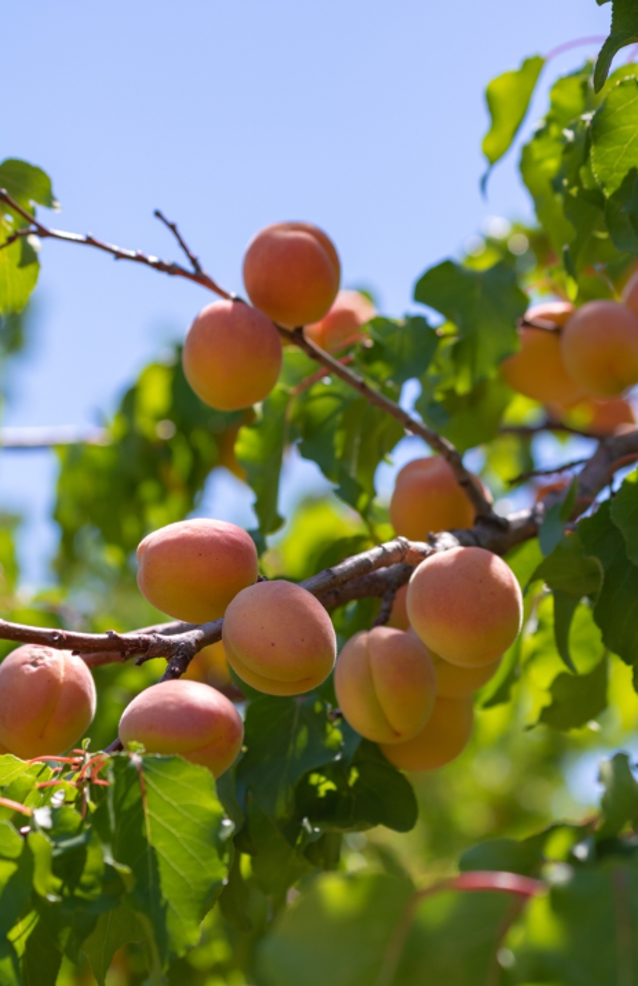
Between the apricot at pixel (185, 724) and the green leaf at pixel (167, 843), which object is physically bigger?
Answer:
The green leaf
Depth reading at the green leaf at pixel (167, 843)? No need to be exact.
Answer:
0.46 m
